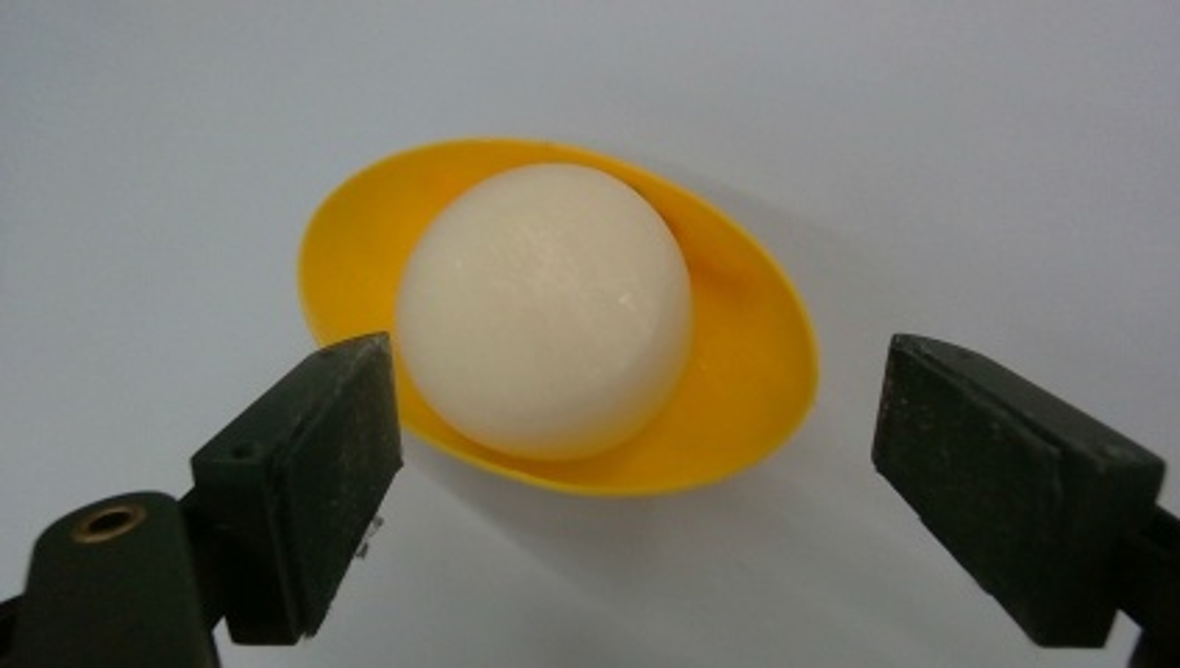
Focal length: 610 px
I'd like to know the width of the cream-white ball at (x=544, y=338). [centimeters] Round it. The cream-white ball at (x=544, y=338): about 6 cm.
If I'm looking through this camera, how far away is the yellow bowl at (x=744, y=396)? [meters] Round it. Somewhere near 0.14 m.
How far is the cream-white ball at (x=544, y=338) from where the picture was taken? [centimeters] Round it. Around 12 cm.
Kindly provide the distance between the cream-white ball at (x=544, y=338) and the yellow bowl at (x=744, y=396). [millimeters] My estimate is 49 mm.
